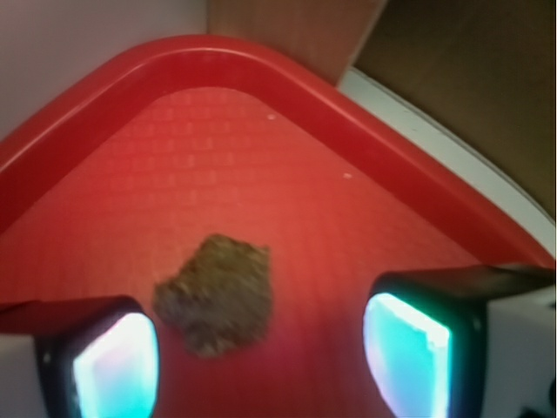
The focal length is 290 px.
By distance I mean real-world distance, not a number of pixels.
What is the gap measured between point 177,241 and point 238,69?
0.265 feet

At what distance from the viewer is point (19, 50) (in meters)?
0.08

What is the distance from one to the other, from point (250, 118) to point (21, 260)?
0.344ft

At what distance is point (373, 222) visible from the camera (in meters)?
0.12

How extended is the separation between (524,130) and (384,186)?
0.272 ft

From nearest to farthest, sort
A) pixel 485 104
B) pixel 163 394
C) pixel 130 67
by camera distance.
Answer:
pixel 163 394 → pixel 130 67 → pixel 485 104

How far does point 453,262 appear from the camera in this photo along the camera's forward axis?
12.3cm

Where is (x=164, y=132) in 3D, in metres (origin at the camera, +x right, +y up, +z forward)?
(-0.042, 0.034, 0.120)

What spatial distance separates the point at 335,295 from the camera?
10.9cm

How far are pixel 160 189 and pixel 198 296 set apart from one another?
53 millimetres

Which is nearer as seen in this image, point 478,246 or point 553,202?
point 478,246

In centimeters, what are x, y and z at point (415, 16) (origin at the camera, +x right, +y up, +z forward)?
(7.1, 9.3, 12.6)

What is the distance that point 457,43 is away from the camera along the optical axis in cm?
12.4

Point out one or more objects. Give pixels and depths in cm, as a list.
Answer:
- rock (218,293): 7.8 cm

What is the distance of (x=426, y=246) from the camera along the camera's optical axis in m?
0.12

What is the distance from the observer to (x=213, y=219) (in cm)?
11.1

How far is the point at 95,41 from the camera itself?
0.10 meters

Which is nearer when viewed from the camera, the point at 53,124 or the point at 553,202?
the point at 53,124
